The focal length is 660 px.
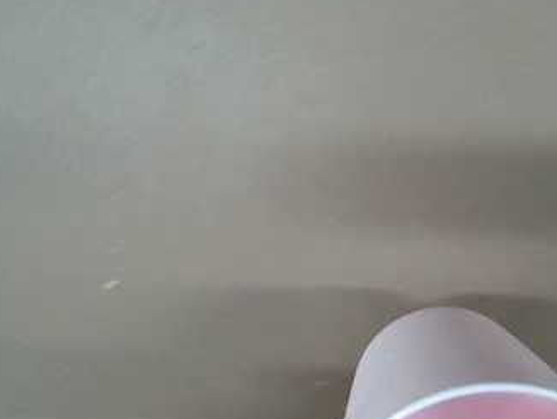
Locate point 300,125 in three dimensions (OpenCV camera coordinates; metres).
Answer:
(0.008, -0.029, 0.235)

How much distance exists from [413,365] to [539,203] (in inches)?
3.62

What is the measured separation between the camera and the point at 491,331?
20.5 cm

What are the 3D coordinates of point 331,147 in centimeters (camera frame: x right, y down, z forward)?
(1.9, -2.1, 23.5)

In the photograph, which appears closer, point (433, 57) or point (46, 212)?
point (433, 57)

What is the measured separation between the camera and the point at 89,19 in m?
0.242

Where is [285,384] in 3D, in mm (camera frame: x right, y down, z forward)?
(3, 67, 249)

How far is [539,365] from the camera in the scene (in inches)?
6.84

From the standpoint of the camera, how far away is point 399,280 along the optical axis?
23.7 cm

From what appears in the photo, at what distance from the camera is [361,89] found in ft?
0.756

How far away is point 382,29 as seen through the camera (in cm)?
22.7

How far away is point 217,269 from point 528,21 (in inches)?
5.46

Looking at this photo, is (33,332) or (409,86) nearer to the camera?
(409,86)

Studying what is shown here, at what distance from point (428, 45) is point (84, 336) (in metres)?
0.165

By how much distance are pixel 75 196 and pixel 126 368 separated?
0.220ft

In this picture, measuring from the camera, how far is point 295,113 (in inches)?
9.26

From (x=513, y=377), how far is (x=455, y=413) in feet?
0.304

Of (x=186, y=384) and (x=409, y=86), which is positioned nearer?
(x=409, y=86)

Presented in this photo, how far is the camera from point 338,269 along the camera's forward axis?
0.788ft

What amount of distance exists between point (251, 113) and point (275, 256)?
0.051m

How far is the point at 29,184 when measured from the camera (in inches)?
10.00
